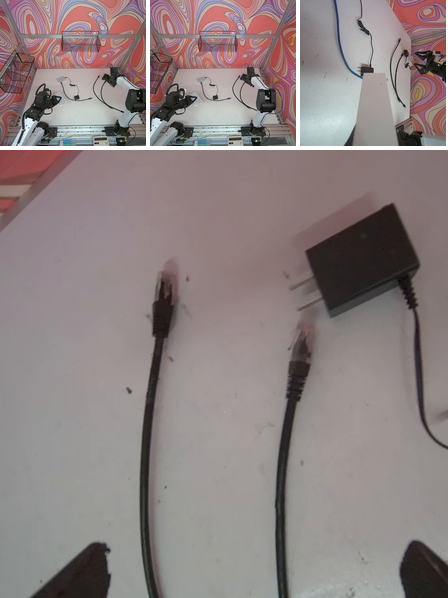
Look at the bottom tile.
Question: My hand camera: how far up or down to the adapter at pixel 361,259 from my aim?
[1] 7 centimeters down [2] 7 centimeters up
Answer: [2]

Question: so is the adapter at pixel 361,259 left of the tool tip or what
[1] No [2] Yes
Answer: [1]

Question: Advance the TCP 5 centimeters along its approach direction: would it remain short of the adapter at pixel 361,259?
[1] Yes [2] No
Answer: [1]

